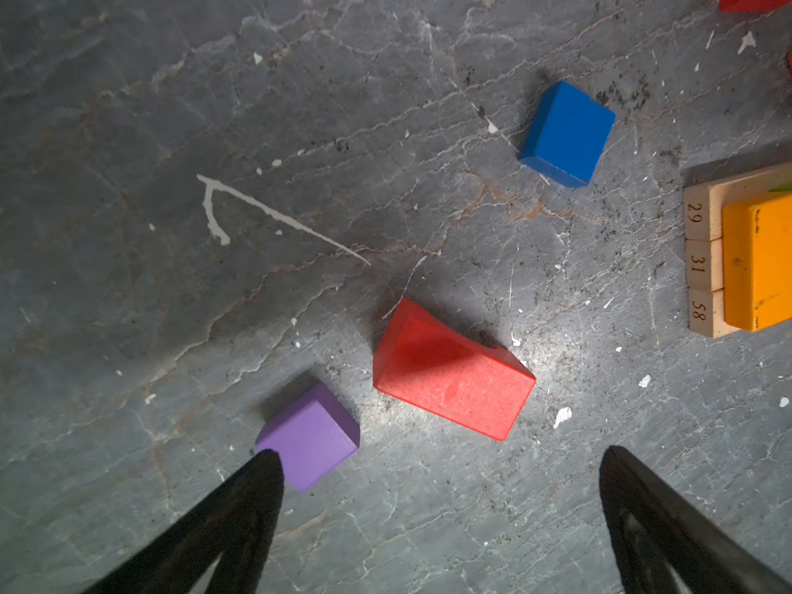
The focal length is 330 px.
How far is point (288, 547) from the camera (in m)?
0.160
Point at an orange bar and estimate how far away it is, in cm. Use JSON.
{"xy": [762, 221], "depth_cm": 14.8}
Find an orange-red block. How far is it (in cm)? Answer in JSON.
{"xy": [468, 382], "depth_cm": 13.3}
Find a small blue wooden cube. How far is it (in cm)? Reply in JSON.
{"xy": [570, 128], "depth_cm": 13.6}
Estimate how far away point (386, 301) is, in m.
0.149
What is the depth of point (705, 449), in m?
0.207
